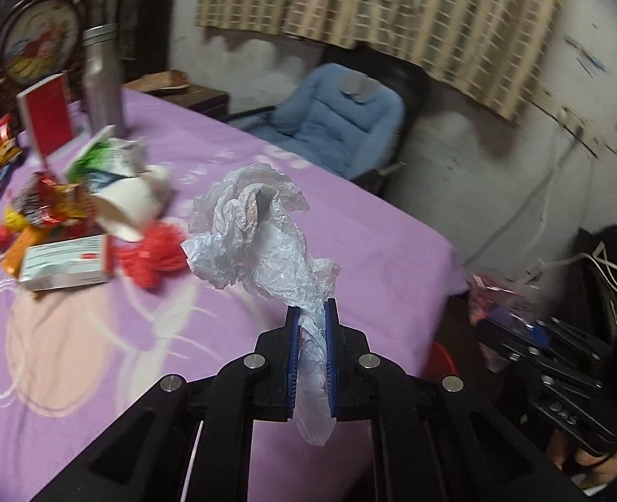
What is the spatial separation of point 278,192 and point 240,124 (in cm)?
92.9

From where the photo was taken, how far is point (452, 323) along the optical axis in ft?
3.64

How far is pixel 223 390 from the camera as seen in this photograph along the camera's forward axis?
62 mm

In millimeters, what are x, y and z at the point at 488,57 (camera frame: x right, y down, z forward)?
(490, -522, 467)

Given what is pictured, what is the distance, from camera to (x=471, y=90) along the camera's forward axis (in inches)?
21.36

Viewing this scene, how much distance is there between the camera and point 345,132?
0.79 m

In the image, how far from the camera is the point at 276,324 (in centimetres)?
21.0

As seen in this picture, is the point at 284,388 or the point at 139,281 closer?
the point at 284,388

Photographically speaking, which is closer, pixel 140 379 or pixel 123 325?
pixel 140 379

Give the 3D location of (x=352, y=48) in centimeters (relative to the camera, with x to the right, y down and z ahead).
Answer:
(13.9, -64.8, 68.3)

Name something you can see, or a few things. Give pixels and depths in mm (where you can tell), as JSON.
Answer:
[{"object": "crumpled bag", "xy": [264, 232], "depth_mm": 109}, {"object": "cup", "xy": [130, 208], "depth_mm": 214}, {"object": "purple cloth", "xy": [233, 153], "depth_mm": 346}, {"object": "red net", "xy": [154, 258]}, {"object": "box", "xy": [65, 267]}]

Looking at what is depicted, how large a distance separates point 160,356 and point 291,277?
5.64 inches

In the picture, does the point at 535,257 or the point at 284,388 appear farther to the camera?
the point at 535,257

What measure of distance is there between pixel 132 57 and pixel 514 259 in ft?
7.82

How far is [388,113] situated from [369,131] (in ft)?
0.27

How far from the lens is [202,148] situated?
1.146 feet

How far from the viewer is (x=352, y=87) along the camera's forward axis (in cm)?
69.1

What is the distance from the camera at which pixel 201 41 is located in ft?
3.57
